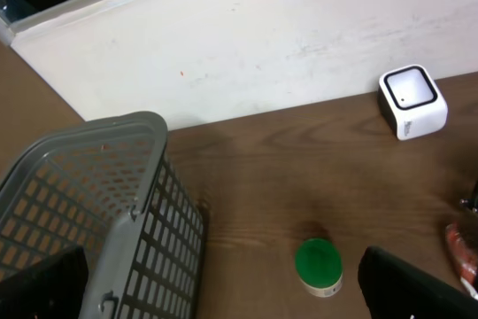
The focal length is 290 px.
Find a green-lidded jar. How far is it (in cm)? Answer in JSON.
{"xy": [318, 257], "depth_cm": 41.6}
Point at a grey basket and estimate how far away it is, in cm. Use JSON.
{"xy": [89, 191], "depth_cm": 57.8}
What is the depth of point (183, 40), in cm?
60.7
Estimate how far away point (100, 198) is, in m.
0.600
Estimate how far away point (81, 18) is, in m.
0.591
